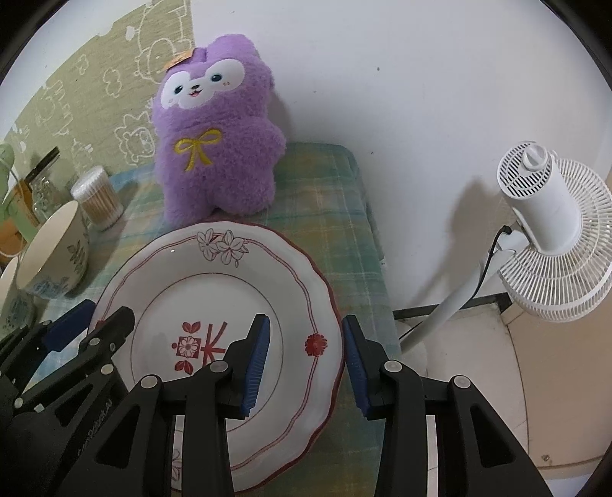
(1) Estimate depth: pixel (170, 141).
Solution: 166 mm
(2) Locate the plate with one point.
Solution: (214, 275)
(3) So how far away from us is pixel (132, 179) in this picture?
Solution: 288 mm
